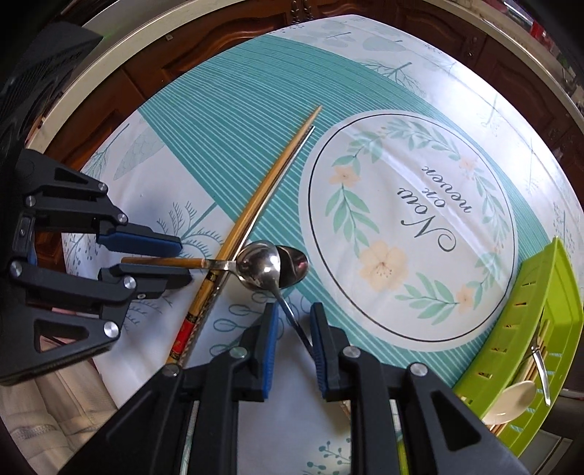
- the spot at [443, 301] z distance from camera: 123 millimetres
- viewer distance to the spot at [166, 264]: 129 millimetres
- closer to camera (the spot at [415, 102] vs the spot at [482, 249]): The spot at [482, 249]
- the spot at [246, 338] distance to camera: 94 millimetres
